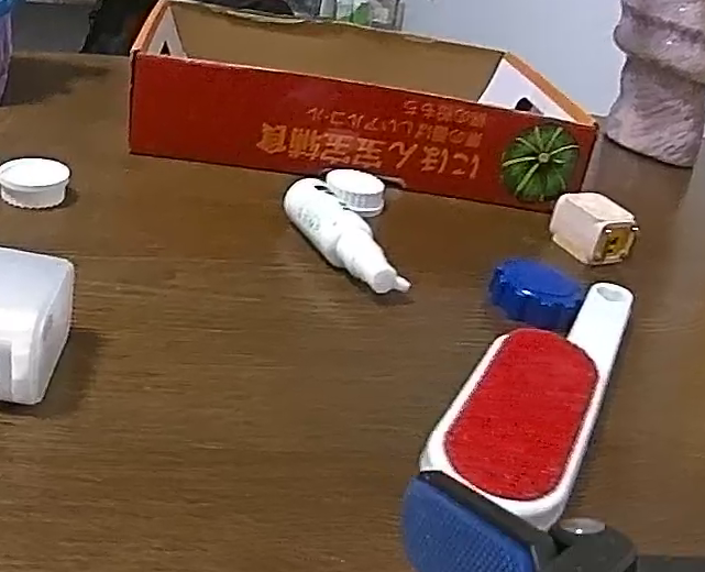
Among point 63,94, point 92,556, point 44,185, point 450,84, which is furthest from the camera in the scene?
point 450,84

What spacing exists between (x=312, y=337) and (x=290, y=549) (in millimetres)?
134

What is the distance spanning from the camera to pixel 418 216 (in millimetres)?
534

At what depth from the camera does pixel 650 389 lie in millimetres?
407

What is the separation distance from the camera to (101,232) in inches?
16.88

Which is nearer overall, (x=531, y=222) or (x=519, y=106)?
(x=531, y=222)

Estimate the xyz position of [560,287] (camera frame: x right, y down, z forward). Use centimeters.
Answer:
(11.6, 0.1, 44.7)

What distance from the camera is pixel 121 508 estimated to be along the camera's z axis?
0.26m

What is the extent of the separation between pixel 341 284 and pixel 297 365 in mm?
82

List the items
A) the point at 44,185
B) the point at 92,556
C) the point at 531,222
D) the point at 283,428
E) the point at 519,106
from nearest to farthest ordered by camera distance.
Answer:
the point at 92,556 → the point at 283,428 → the point at 44,185 → the point at 531,222 → the point at 519,106

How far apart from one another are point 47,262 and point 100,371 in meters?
0.05

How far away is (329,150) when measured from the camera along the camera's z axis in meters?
0.55

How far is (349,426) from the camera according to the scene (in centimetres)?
32.9

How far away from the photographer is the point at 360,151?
0.55m

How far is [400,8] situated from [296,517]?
215.5 centimetres

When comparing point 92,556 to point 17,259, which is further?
point 17,259

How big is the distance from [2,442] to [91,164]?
27.7 cm

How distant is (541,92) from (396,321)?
1.109 ft

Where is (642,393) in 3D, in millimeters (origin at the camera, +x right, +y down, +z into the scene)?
(151, 53, 402)

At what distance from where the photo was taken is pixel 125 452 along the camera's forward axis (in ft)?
0.93

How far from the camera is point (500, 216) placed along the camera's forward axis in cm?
56.9

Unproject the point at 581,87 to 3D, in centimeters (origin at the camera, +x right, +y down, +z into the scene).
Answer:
(42.6, -34.8, 142.5)

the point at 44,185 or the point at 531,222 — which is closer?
the point at 44,185
